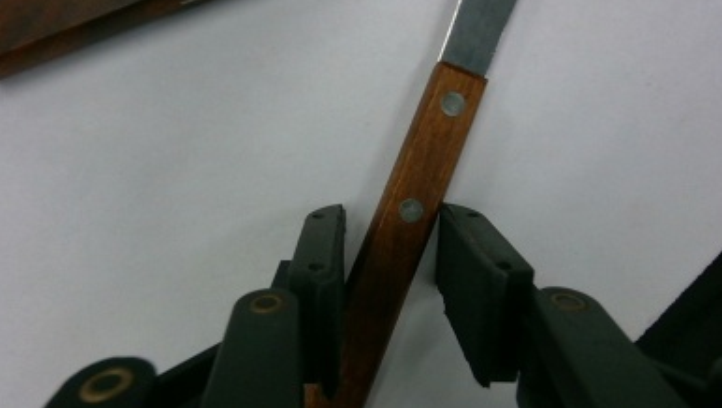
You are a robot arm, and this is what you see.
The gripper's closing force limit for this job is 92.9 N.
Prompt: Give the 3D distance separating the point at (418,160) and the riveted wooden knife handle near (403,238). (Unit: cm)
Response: approximately 1.9cm

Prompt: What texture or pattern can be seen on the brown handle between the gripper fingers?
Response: Wood grain

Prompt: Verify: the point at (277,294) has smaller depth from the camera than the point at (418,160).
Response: yes

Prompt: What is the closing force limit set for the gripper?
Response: The closing force limit is 92.9 N.

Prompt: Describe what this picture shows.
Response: A dark gripper has its two fingers on either side of a riveted wooden handle with a flat metal blade, above a plain pale surface, with part of a brown wooden object in the top left corner.

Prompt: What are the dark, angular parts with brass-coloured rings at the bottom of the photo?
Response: They are the fingers and linkages of a gripper.

